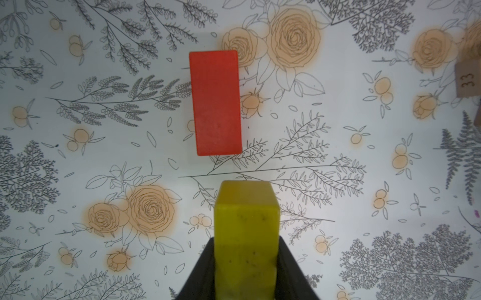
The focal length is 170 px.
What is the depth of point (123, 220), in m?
0.147
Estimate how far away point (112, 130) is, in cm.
13.5
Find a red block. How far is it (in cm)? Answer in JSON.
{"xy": [214, 67], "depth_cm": 10.1}
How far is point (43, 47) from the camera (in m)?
0.126
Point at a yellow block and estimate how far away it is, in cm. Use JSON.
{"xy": [246, 209], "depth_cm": 6.9}
